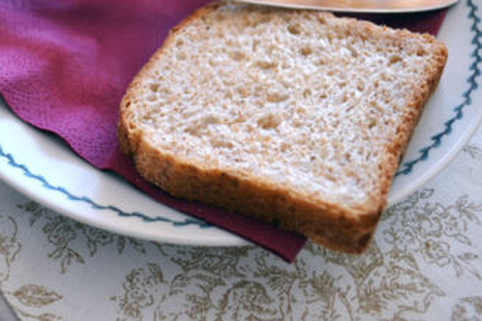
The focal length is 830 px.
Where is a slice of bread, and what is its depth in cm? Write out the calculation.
Location: (281, 114)
Edge pixels: (121, 114), (417, 117)
Span in pixels = √((417 - 121)² + (117 - 114)²) = 296 px
Real span ≈ 10.0 cm
Depth = focal length · real span / span in pixels = 830 · 10.0 / 296 = 28.0 cm
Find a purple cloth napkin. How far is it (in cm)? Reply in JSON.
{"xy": [119, 36], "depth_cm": 32.4}
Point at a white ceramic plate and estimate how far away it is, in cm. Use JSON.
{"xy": [114, 194], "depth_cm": 26.2}
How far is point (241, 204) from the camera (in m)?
0.254
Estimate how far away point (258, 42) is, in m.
0.307
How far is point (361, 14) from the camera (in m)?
0.317
